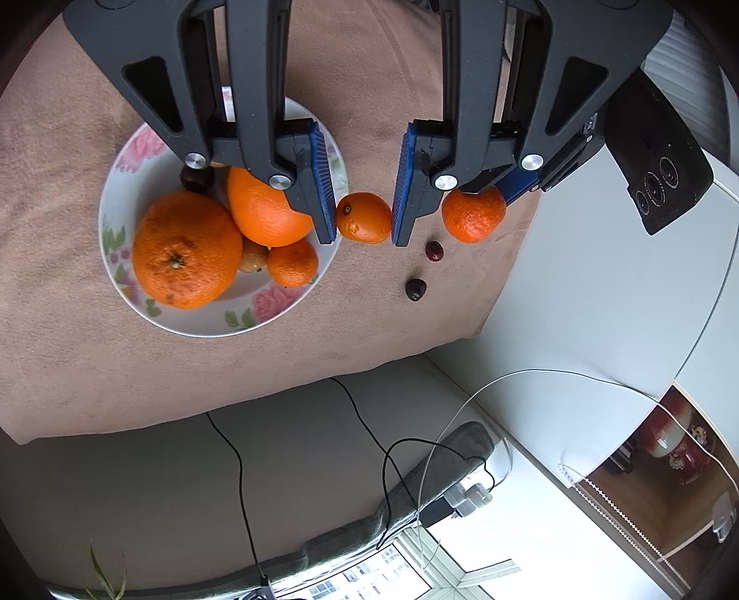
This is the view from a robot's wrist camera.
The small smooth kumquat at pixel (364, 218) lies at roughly 11.4 centimeters from the camera.
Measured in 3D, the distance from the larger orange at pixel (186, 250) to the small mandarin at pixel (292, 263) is 7.6 centimeters.
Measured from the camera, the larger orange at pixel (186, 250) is 12.7 centimeters away.
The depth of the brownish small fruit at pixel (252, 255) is 18.6 centimeters.
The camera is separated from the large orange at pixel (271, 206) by 13.9 centimeters.
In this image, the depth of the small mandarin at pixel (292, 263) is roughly 18.9 centimeters.
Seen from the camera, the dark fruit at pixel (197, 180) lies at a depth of 13.9 centimeters.
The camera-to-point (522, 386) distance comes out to 49.6 centimeters.
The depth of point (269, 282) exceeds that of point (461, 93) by 17.7 centimeters.
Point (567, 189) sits 36.5 centimeters from the camera.
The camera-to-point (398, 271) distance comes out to 32.8 centimeters.
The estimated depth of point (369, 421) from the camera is 47.4 centimeters.
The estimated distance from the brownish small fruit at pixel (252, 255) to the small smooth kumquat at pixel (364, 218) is 10.7 centimeters.
